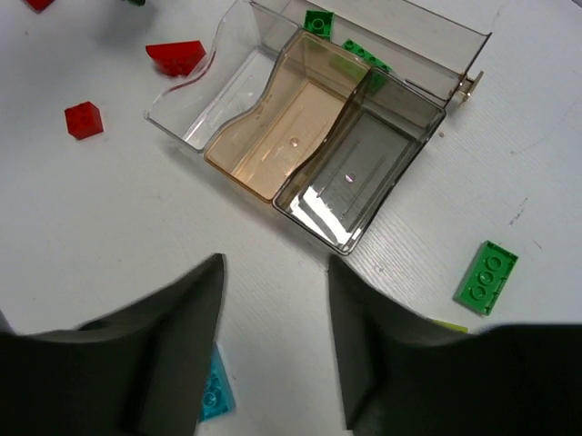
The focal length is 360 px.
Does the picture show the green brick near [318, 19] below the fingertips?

no

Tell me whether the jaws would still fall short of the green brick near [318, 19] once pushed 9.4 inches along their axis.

yes

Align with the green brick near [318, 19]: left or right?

right

